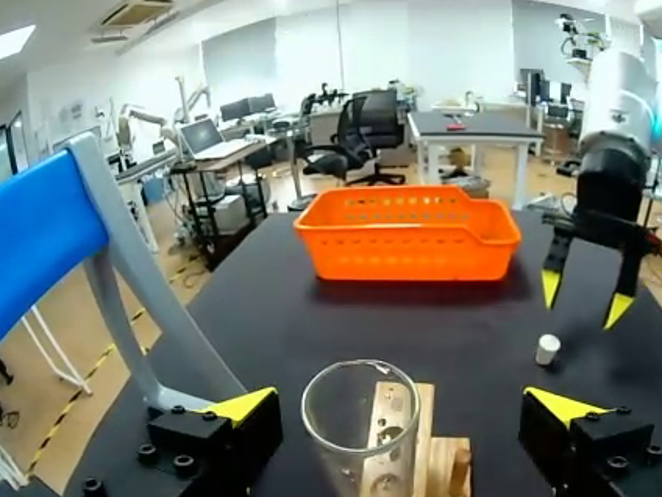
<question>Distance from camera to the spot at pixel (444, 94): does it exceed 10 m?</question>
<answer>No</answer>
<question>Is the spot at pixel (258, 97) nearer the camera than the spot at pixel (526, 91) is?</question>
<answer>No</answer>
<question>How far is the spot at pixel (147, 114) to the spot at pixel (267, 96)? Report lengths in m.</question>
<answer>Approx. 3.36 m</answer>
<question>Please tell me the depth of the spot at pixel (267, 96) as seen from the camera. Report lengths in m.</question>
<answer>Approx. 5.18 m</answer>
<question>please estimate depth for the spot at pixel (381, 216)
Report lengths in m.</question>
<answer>Approx. 0.54 m</answer>
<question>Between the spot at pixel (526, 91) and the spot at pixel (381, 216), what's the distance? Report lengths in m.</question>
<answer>Approx. 4.80 m</answer>
